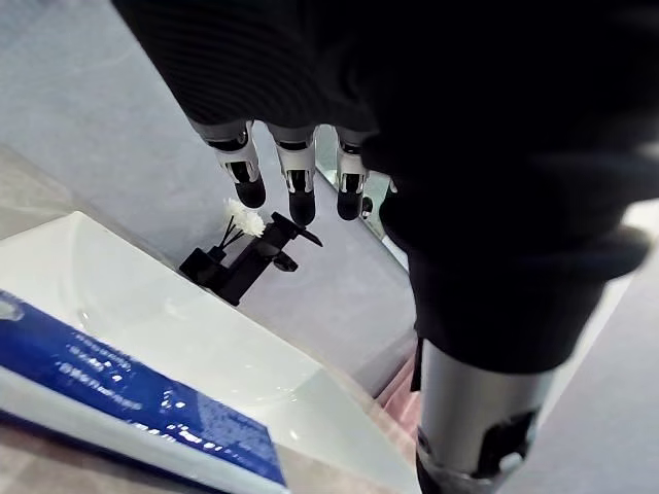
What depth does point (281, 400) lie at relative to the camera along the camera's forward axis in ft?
1.70

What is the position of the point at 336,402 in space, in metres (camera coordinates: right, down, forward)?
(-0.003, 0.240, 0.510)

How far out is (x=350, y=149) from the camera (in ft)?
0.52

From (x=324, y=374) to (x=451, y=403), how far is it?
0.52 metres

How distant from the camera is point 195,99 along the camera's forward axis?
0.10m

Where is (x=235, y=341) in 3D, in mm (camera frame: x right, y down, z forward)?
(-149, 123, 451)

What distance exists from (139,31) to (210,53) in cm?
2.0

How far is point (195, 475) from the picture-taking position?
11.0 centimetres

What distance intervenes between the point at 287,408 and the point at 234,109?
515mm

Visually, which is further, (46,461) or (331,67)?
(46,461)

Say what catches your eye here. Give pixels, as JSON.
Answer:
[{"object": "tube", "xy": [125, 386]}]

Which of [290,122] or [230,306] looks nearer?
[290,122]

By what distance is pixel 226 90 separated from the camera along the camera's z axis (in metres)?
0.08

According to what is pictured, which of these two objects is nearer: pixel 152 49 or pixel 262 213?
pixel 152 49

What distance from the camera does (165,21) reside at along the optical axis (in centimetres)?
6.6

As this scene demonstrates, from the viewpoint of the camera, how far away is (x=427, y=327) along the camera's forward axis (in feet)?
0.23

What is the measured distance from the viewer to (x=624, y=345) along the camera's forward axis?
0.97 metres

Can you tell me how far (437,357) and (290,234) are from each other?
47.9cm
